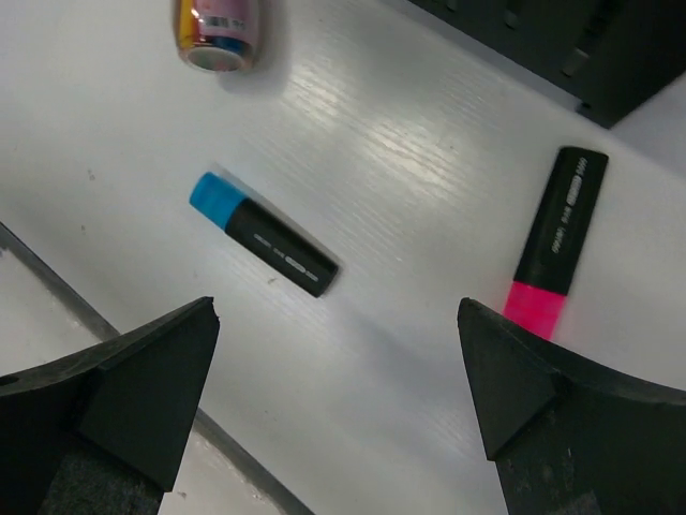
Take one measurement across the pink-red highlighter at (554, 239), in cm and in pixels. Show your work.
Real span ≈ 2.5 cm
Edge pixels: (530, 231), (581, 248)
Span in pixels = √((581 − 530)² + (248 − 231)²) = 54 px
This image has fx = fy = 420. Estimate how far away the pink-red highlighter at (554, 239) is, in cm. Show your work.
Distance = focal length × real span / span in pixels = 420 × 2.5 / 54 = 19.4 cm
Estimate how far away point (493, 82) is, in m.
0.225
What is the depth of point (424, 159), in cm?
23.8
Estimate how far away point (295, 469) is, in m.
0.274
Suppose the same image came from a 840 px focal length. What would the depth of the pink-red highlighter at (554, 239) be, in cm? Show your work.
Distance = focal length × real span / span in pixels = 840 × 2.5 / 54 = 38.9 cm
